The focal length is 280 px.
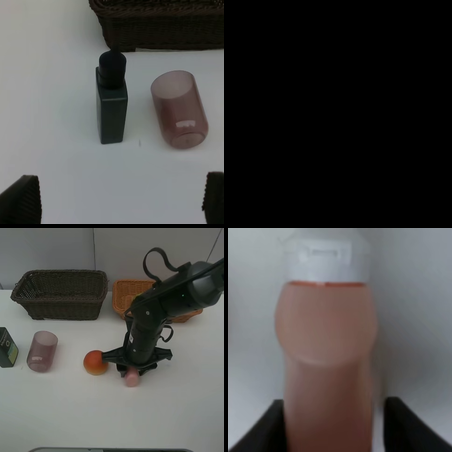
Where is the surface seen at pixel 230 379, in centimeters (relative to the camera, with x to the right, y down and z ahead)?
(-4.9, 1.8, 12.4)

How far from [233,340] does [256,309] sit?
0.02 metres

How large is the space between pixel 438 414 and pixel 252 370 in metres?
0.08

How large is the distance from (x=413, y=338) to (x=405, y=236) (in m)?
0.04

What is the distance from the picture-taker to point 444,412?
0.351ft

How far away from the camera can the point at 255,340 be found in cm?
11.9

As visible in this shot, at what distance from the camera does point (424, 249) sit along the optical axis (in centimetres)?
11.0

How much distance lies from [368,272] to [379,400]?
5.6 cm

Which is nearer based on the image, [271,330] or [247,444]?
[247,444]

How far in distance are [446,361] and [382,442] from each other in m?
0.05

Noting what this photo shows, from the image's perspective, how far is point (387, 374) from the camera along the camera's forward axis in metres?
0.12

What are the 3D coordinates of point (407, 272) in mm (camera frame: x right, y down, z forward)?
(26, -26, 112)

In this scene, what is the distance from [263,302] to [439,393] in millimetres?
85

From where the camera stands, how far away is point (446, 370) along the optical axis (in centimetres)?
12.3

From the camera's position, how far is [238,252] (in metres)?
0.11

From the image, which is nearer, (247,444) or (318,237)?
(247,444)

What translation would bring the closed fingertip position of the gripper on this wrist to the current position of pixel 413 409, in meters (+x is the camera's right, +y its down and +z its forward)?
(0.033, -0.001, 0.009)

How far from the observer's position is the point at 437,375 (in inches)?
4.85

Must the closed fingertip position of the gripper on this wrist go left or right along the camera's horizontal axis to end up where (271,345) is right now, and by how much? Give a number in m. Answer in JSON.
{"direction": "left", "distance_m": 0.029}

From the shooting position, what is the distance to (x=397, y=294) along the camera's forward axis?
0.11 m

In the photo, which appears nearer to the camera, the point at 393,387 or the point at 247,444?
the point at 247,444

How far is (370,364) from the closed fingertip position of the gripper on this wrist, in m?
0.03

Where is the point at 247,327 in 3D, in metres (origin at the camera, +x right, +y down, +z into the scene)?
(-0.039, -0.005, 0.118)

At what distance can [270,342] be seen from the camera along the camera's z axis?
0.393ft
